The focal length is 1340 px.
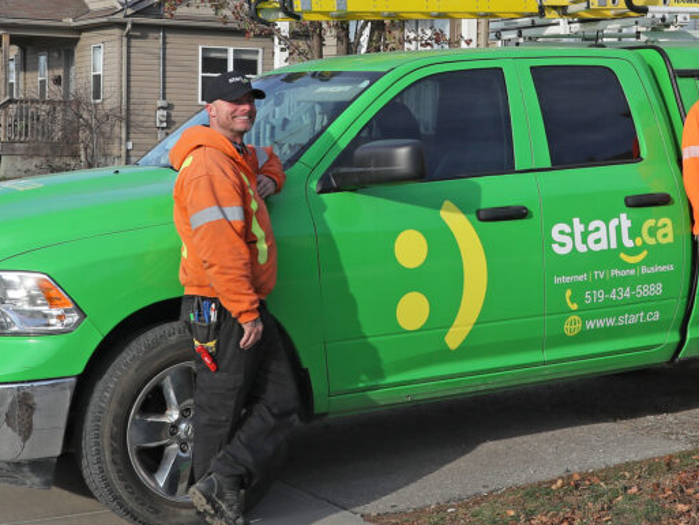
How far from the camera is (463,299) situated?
5.87 m

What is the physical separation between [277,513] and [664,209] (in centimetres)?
236

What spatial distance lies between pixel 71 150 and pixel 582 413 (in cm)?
2346

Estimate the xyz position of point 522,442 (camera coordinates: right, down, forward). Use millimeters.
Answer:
(861, 894, 6683)

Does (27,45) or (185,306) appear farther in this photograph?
(27,45)

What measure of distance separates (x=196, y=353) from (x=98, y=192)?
0.83 m

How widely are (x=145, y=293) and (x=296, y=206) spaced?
744 millimetres

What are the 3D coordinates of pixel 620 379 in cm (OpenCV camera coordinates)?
(169, 73, 832)

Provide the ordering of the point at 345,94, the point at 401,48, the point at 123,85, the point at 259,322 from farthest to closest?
the point at 123,85 > the point at 401,48 > the point at 345,94 > the point at 259,322

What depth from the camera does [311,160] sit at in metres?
5.66

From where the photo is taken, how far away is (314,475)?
623 centimetres

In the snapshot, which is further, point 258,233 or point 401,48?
point 401,48

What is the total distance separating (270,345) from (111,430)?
68 centimetres

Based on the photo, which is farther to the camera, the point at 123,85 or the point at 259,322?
the point at 123,85

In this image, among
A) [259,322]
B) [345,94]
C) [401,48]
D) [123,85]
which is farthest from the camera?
[123,85]

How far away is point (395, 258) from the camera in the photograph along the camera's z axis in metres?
5.70

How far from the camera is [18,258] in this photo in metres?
5.05

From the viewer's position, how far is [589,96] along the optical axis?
21.0ft

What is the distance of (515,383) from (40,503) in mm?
2140

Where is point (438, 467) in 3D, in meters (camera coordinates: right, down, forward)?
(0.41, 0.95, 6.26)

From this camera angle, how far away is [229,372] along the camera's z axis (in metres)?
5.06

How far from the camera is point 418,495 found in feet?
19.0

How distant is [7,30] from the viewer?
3278 cm
